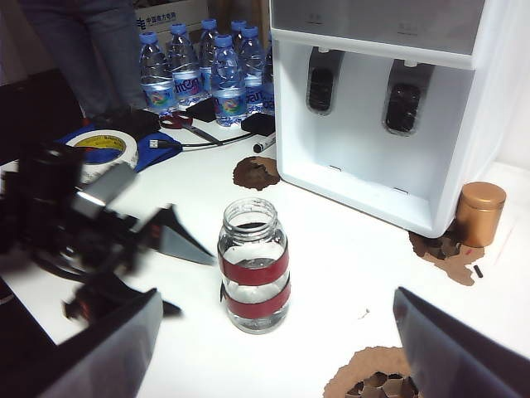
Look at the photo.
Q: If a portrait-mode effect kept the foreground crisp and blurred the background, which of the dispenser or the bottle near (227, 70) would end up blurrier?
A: The bottle
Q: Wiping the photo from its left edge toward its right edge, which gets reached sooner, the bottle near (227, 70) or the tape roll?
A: The tape roll
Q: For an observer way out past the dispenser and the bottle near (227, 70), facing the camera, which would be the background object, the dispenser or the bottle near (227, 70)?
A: The dispenser
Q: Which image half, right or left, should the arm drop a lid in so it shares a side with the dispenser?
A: Right
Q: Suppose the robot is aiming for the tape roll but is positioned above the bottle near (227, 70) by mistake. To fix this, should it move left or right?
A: Left
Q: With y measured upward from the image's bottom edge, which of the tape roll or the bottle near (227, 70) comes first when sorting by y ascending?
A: The tape roll
